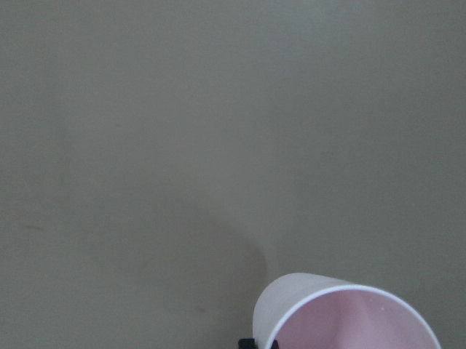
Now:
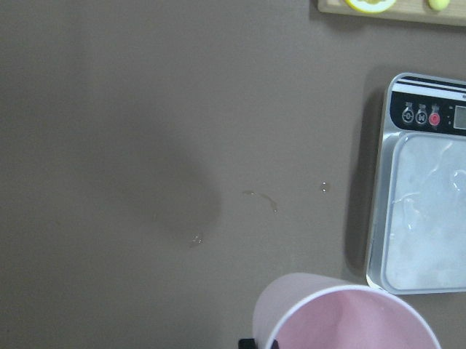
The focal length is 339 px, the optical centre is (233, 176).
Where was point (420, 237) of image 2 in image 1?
out of view
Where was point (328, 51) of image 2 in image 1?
out of view
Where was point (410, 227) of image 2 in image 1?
out of view
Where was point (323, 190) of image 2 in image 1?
out of view
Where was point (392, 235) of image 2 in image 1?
out of view
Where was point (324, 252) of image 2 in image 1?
out of view
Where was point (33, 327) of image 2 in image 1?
out of view
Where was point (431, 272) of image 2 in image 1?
out of view
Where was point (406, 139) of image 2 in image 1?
out of view
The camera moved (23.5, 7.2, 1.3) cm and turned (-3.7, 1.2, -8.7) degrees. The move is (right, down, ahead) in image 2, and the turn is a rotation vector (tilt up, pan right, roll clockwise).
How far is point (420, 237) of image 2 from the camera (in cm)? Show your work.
In image 1: out of view, so can't triangulate
Depth: about 30.1 cm
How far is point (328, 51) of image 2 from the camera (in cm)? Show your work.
In image 1: out of view, so can't triangulate
Depth: about 30.3 cm
